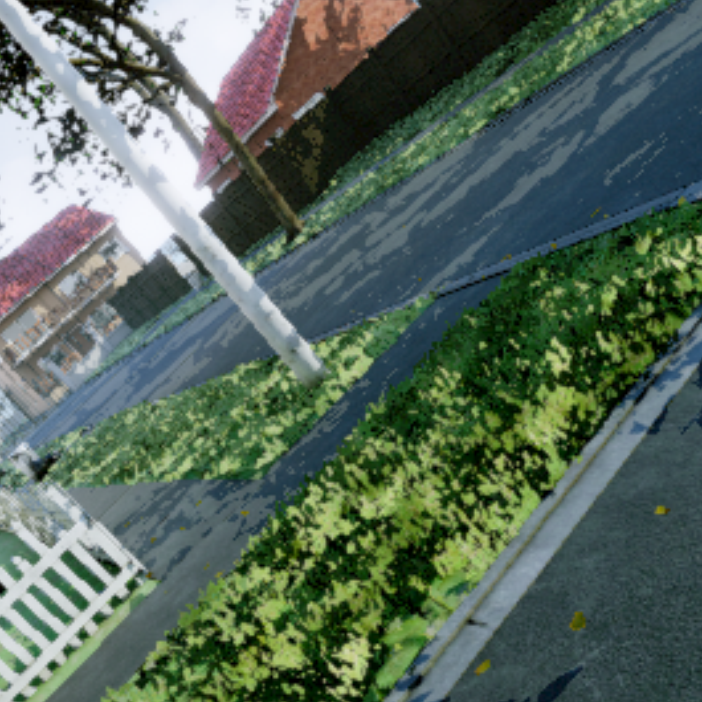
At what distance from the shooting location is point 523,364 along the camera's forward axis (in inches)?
218

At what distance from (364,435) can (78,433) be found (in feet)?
66.4

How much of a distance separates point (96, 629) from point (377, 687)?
4.29m

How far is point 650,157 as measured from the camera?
7783 mm

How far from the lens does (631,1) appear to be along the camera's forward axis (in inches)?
629

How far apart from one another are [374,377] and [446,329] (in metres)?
0.79

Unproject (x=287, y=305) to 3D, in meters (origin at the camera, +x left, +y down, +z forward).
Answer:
(1.21, -0.69, 16.23)

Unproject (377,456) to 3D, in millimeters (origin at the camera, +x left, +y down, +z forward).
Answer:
(-178, 769, 5854)

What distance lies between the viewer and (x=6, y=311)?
60495 mm

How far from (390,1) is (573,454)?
44483 millimetres

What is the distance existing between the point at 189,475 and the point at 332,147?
24.4 meters

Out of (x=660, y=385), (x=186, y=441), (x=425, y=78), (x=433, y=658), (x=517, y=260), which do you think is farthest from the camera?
(x=425, y=78)

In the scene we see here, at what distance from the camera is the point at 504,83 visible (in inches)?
770

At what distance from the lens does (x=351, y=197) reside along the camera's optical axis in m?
23.7

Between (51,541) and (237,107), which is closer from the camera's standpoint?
(51,541)

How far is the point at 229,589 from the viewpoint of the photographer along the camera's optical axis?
5582mm

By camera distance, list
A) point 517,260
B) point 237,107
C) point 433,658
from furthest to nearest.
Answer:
point 237,107 > point 517,260 > point 433,658

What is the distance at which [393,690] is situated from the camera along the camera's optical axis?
3493 millimetres

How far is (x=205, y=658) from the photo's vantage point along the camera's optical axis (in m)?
5.07

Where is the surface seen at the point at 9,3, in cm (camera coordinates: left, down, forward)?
(299, -290, 806)

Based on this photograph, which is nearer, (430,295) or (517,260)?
(517,260)

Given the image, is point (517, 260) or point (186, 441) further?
point (186, 441)

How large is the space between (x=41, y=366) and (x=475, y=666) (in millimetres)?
62504
